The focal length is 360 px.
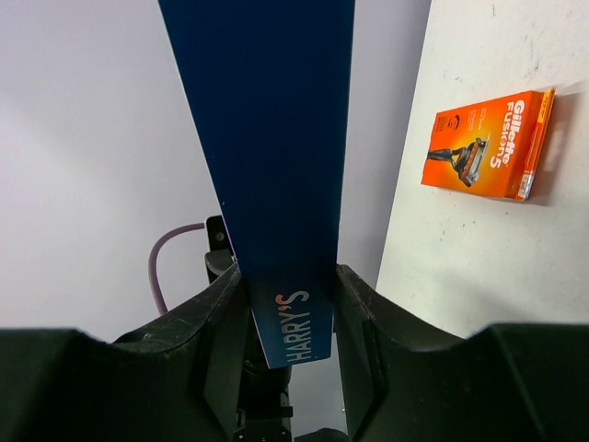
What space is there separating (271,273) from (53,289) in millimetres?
699

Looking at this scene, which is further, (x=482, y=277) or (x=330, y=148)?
(x=482, y=277)

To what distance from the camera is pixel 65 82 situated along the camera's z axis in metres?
0.612

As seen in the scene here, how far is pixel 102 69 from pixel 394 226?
0.574m

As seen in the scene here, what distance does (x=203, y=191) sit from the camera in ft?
2.182

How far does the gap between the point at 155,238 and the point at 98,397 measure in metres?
0.665

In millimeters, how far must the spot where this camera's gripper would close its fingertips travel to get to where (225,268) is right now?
153

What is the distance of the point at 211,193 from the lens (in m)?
0.666

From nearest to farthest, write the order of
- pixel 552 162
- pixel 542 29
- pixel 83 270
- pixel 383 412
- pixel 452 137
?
pixel 383 412 → pixel 552 162 → pixel 542 29 → pixel 452 137 → pixel 83 270

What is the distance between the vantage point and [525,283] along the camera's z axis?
0.327 meters

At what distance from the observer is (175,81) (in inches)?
24.96

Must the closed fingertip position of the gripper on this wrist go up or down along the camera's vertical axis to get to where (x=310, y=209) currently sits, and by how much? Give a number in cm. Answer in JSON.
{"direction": "up", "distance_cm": 2.2}

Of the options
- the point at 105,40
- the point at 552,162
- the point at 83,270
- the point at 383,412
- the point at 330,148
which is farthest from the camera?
the point at 83,270

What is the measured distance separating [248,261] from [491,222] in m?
0.349

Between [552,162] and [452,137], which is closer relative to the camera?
[552,162]

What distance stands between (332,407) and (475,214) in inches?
21.31

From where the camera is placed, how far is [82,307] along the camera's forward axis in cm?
67.3

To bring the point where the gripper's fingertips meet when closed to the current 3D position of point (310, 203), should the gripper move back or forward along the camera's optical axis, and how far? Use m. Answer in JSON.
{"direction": "back", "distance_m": 0.043}

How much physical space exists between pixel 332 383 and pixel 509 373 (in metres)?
0.791

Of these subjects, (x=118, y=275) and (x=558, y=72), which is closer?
(x=558, y=72)

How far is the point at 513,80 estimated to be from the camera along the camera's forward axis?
15.18 inches

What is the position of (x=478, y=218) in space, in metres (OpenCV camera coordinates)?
(0.211, -0.001, 0.410)

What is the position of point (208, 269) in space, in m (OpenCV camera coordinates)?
(-0.071, 0.042, 0.304)

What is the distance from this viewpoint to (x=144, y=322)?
688 mm

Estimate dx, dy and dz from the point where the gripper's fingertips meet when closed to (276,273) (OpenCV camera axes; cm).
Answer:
(-0.3, 0.0, -2.1)

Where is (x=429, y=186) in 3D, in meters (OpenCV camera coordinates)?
(0.184, -0.045, 0.488)

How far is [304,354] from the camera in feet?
0.583
